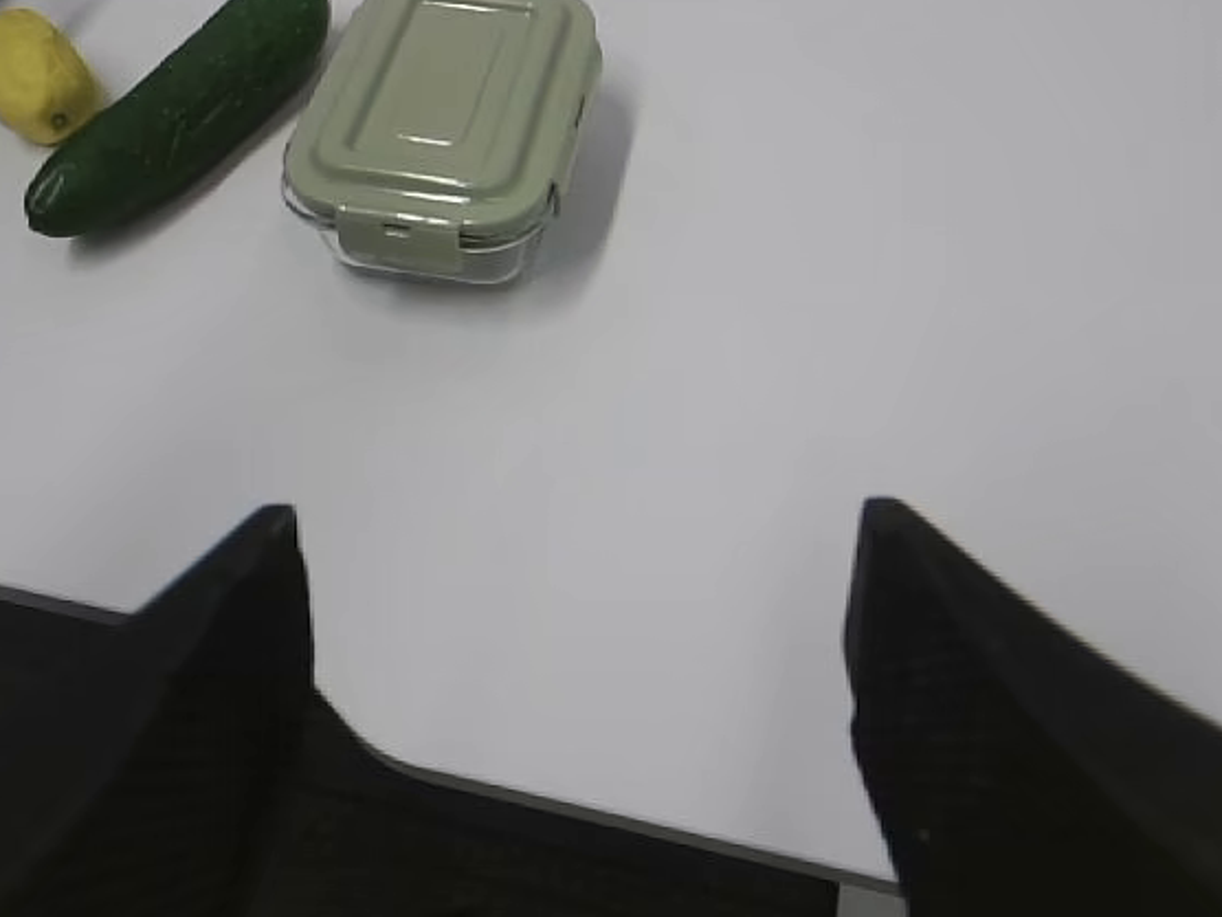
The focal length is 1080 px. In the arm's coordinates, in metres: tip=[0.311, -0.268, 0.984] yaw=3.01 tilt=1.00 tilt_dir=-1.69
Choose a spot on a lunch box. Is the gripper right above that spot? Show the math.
Lunch box: at (434, 146)
Spot straight below the gripper: (574, 864)
Error right in the picture ≈ -0.047 m
Error up in the picture ≈ 0.236 m
Picture right, in the arm's axes = (cos(yaw), sin(yaw)) = (cos(3.01), sin(3.01)) = (-0.991, 0.131)
Picture up, in the arm's axes = (-sin(yaw), cos(yaw)) = (-0.131, -0.991)
Move = error right * picture right + error up * picture up = -0.047 * (-0.991, 0.131) + 0.236 * (-0.131, -0.991) = (0.016, -0.240) m
Goal = tip + move = (0.311, -0.268) + (0.016, -0.240) = (0.327, -0.508) m
Length of the move = sqrt(0.016^2 + (-0.240)^2) = 0.241 m
Lined up (within 0.02 m)? 0.241 >= 0.02, so no
